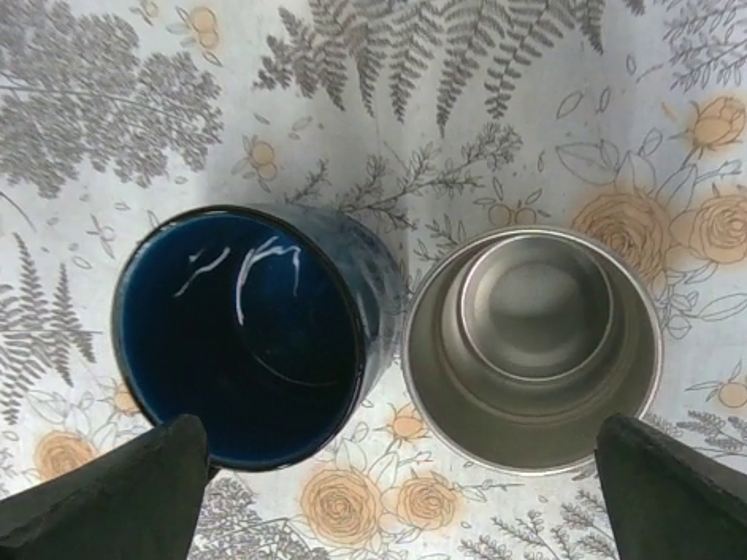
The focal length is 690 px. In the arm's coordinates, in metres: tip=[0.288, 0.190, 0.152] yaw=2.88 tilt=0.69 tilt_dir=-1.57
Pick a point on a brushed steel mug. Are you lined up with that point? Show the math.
Brushed steel mug: at (530, 337)
Going straight down, the gripper lands at: (479, 318)
Error right in the image ≈ 0.022 m
Error up in the image ≈ -0.008 m
Image right, in the arm's axes = (cos(yaw), sin(yaw)) = (cos(2.88), sin(2.88)) = (-0.966, 0.259)
Image up, in the arm's axes = (-sin(yaw), cos(yaw)) = (-0.259, -0.966)
Move = error right × image right + error up × image up = 0.022 × (-0.966, 0.259) + (-0.008) × (-0.259, -0.966) = (-0.019, 0.013) m
Target = tip + move = (0.288, 0.190) + (-0.019, 0.013) = (0.269, 0.203) m
Distance to move = √((-0.019)² + 0.013²) = 0.023 m
Lined up (within 0.02 m)? 0.023 ≥ 0.02, so no
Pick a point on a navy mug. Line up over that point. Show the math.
Navy mug: at (260, 286)
Going straight down, the gripper lands at: (479, 318)
Error right in the image ≈ -0.095 m
Error up in the image ≈ 0.013 m
Image right, in the arm's axes = (cos(yaw), sin(yaw)) = (cos(2.88), sin(2.88)) = (-0.966, 0.259)
Image up, in the arm's axes = (-sin(yaw), cos(yaw)) = (-0.259, -0.966)
Move = error right × image right + error up × image up = -0.095 × (-0.966, 0.259) + 0.013 × (-0.259, -0.966) = (0.088, -0.037) m
Target = tip + move = (0.288, 0.190) + (0.088, -0.037) = (0.376, 0.153) m
Distance to move = √(0.088² + (-0.037)²) = 0.095 m
Lined up to begin with (within 0.02 m)? 0.095 ≥ 0.02, so no
